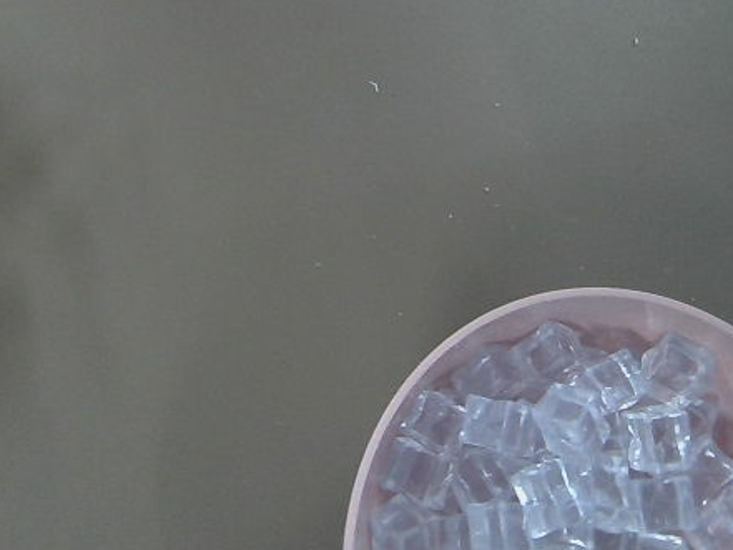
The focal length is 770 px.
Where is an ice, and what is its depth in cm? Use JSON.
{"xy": [419, 472], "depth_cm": 31.4}
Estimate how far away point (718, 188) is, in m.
0.423
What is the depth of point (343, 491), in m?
0.372
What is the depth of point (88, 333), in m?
0.389
